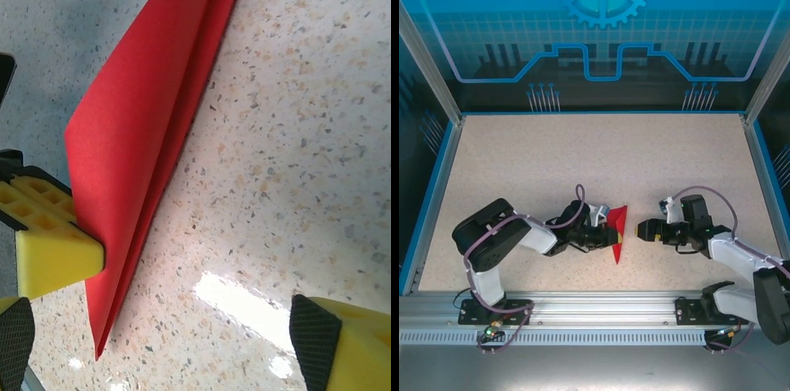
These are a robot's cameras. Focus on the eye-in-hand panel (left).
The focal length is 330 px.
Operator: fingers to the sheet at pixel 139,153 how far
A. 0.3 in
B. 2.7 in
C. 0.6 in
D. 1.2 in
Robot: B
